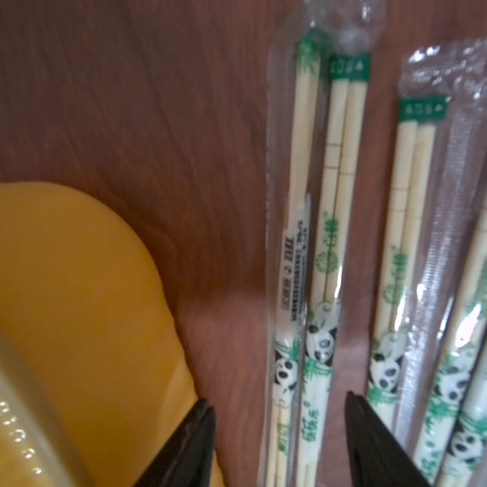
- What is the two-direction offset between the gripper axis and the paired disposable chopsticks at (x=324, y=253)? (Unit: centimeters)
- Right by 1.4 centimeters, up by 4.1 centimeters
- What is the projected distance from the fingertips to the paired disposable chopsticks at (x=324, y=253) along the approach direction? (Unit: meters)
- About 0.025 meters
